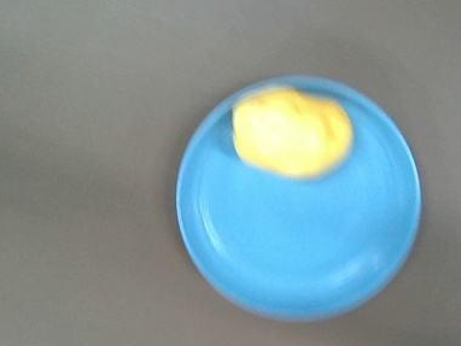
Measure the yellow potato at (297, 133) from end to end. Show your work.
Actual span ≈ 8.7 cm
Edges: (234, 133), (351, 133)
Span in pixels = 351 - 234 = 117 px
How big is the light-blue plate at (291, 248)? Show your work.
Actual span ≈ 19.9 cm
Edges: (176, 198), (420, 198)
Span in pixels = 420 - 176 = 244 px
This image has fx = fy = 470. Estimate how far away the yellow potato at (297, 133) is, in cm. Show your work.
Depth = focal length · actual span / span in pixels = 470 · 8.7 / 117 = 34.9 cm
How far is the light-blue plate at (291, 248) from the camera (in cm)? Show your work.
Depth = focal length · actual span / span in pixels = 470 · 19.9 / 244 = 38.3 cm
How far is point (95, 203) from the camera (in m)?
0.410
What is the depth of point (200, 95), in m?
0.379
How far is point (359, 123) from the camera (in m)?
0.369
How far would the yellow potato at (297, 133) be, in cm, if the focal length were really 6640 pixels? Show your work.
Depth = focal length · actual span / span in pixels = 6640 · 8.7 / 117 = 493.7 cm
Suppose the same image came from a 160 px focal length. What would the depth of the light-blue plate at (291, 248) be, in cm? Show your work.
Depth = focal length · actual span / span in pixels = 160 · 19.9 / 244 = 13.0 cm
